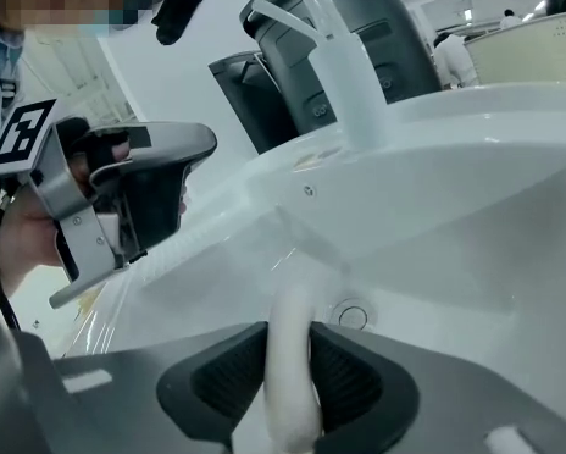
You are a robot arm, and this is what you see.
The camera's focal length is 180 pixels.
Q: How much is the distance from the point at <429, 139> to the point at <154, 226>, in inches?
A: about 10.0 in
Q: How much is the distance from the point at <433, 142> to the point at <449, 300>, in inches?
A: about 6.9 in
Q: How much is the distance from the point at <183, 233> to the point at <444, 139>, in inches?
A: about 18.7 in
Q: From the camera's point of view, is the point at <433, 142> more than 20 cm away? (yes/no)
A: no
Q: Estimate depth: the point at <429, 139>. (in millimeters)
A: about 123 mm
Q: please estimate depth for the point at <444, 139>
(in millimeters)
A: about 111 mm
